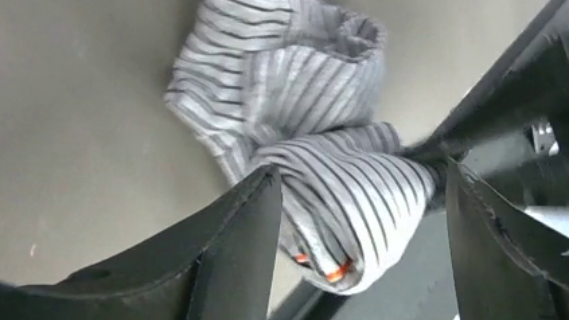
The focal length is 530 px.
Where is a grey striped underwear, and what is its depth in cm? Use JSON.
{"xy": [277, 74], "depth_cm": 20.5}
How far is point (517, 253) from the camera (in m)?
0.08
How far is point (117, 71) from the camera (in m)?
0.17
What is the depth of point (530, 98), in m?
0.17
